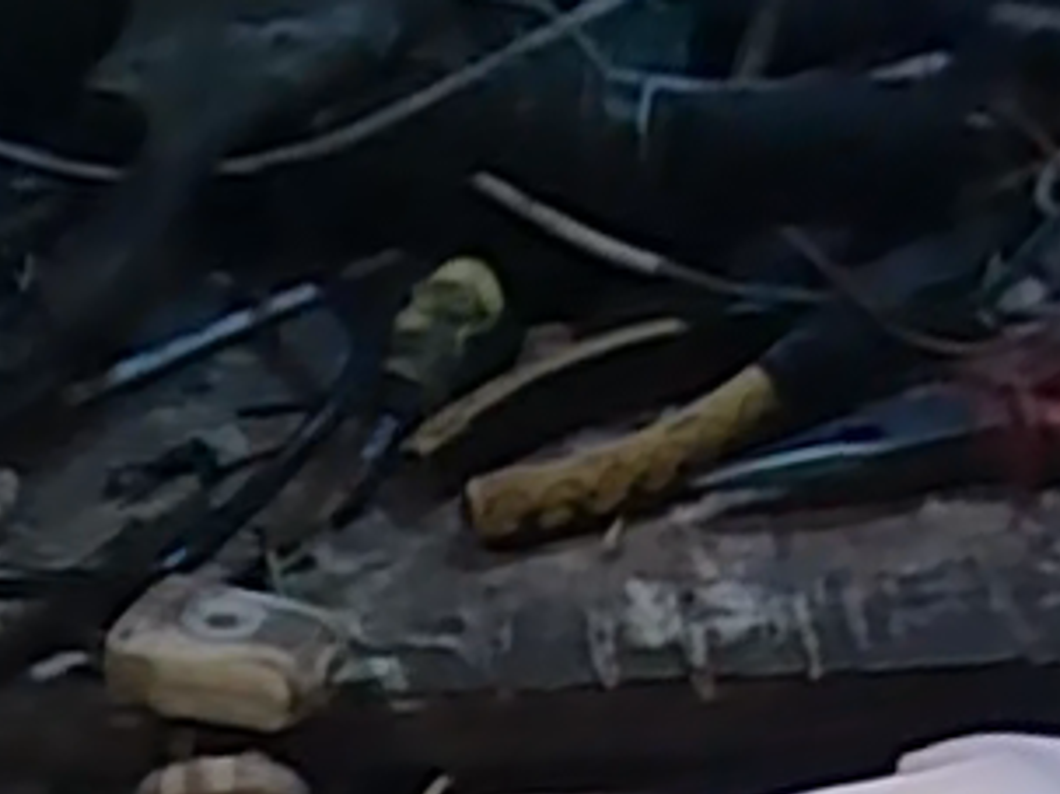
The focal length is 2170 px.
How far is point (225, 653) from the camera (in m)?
0.44
